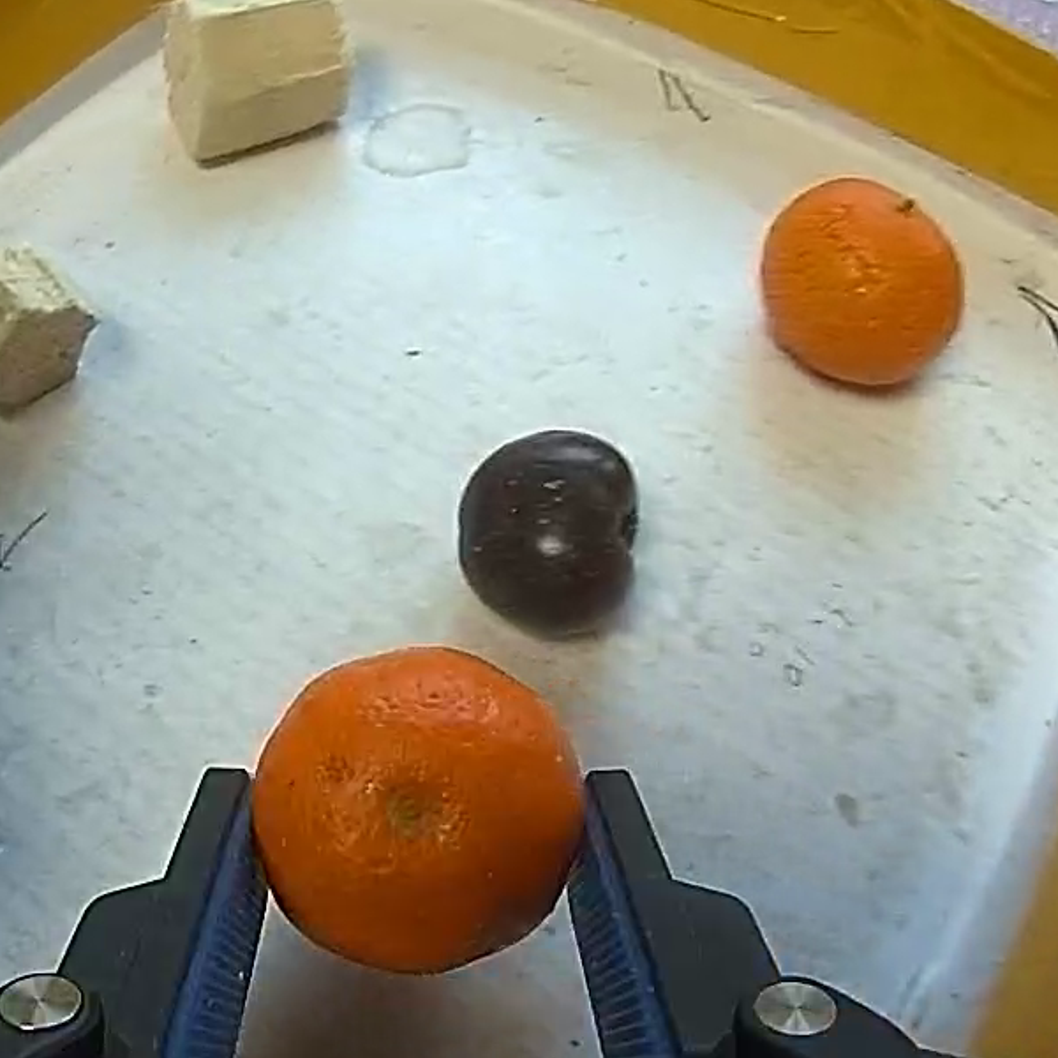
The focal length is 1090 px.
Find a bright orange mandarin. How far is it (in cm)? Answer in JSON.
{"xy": [418, 789], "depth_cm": 10.3}
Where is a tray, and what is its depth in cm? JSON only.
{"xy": [900, 685], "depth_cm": 14.8}
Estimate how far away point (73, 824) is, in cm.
14.0
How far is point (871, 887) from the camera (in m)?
0.133
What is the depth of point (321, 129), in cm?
21.2
